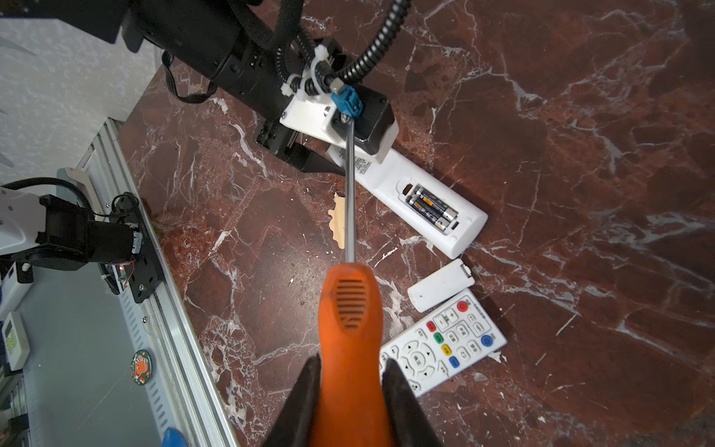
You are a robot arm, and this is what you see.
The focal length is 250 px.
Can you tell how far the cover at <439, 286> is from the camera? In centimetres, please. 23.9 cm.
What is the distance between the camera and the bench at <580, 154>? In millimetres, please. 215 mm.
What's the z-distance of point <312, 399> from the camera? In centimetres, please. 7.3 cm.
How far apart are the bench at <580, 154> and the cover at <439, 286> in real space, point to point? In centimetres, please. 16.0 cm.
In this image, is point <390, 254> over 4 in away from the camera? Yep.
